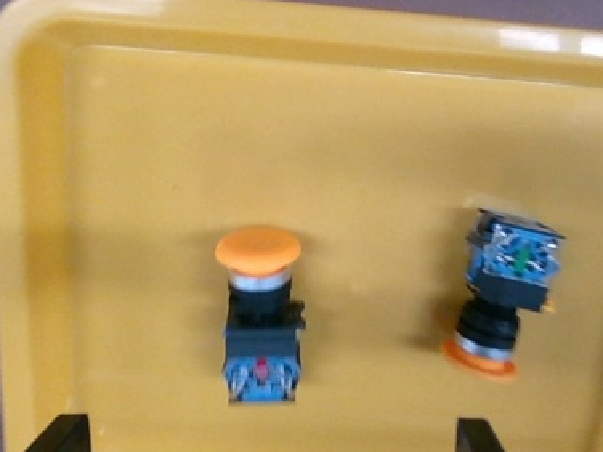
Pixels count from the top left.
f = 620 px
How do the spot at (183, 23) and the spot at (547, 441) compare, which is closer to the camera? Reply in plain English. That's the spot at (183, 23).
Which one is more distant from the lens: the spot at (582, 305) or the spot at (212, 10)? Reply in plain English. Probably the spot at (582, 305).
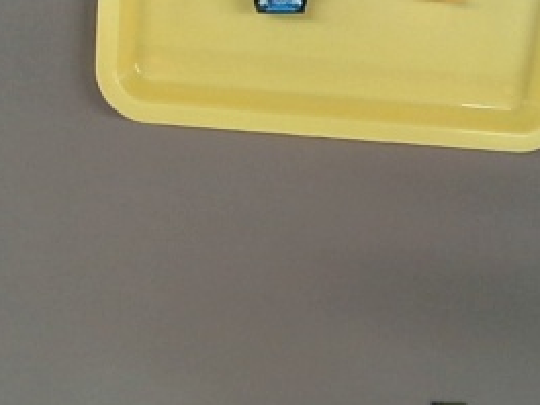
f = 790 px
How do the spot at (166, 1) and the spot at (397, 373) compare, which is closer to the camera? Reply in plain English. That's the spot at (166, 1).
